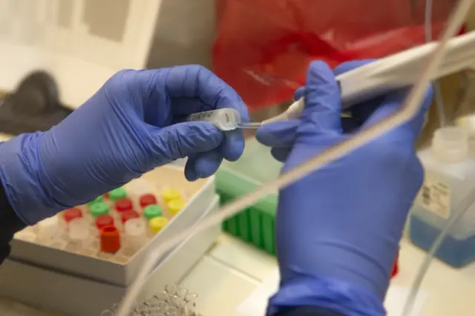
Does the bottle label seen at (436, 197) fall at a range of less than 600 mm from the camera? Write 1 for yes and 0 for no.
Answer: 0
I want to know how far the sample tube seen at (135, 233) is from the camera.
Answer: Approx. 735 mm.
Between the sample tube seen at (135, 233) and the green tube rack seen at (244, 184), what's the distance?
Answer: Approx. 121 mm.
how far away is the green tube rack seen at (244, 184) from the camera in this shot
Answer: Approx. 802 mm.
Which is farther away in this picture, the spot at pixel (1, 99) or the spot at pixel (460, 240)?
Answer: The spot at pixel (1, 99).
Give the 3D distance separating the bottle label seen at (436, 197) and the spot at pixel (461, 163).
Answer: Approx. 37 mm.
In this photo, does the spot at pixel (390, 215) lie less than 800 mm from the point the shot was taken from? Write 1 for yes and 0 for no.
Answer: 1
